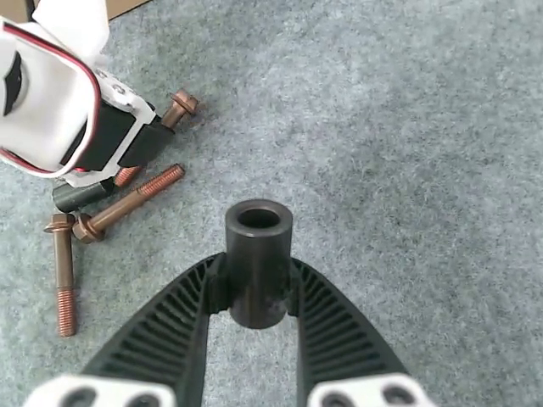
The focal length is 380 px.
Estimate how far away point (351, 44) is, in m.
0.24
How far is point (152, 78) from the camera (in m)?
0.27
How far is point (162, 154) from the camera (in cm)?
25.1
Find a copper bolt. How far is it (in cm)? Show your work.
Location: (89, 229)
Edges: (75, 235), (174, 182)
Size in pixels = √((174 - 75)² + (235 - 182)²) = 112 px
Real size ≈ 6.6 cm
Depth = focal length × real size / size in pixels = 380 × 6.6 / 112 = 22.4 cm
